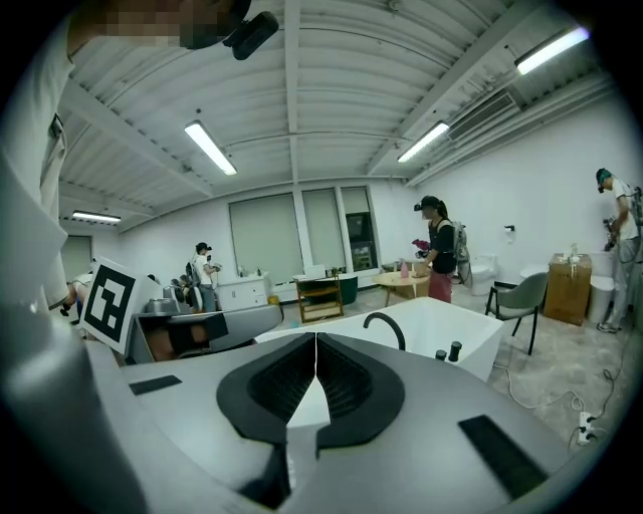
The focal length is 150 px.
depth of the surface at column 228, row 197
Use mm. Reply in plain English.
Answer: The surface at column 228, row 197 lies at roughly 3037 mm from the camera.
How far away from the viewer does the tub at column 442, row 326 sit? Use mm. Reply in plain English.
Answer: The distance between the lens and the tub at column 442, row 326 is 925 mm.
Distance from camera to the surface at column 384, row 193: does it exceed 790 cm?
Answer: no
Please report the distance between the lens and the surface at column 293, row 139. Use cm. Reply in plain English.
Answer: From the viewpoint of this photo, the surface at column 293, row 139 is 178.3 cm away.
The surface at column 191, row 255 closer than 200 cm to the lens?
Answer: no
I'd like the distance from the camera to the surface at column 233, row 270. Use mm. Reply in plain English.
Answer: From the viewpoint of this photo, the surface at column 233, row 270 is 3098 mm away.
